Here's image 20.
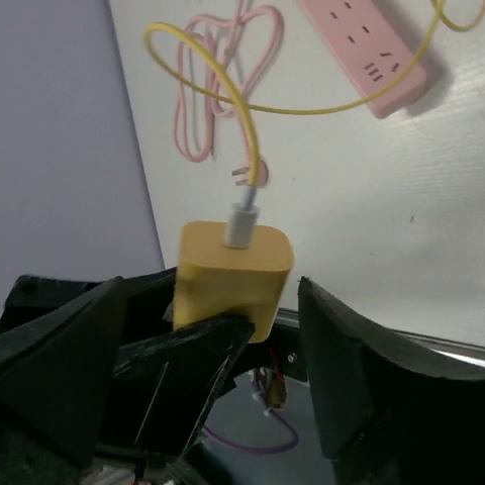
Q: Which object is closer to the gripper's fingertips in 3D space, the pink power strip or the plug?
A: The plug
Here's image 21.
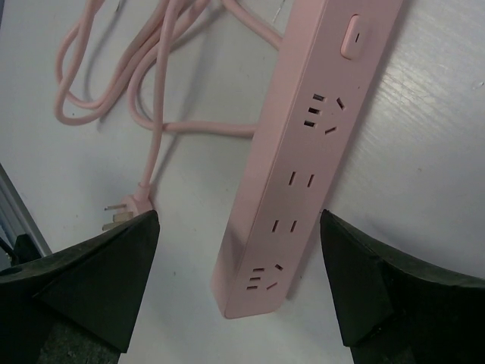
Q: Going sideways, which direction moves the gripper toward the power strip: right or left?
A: Right
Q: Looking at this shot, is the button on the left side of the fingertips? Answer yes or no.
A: No
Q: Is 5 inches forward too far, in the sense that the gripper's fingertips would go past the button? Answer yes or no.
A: Yes
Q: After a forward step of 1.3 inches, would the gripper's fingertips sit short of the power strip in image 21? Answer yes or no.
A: Yes
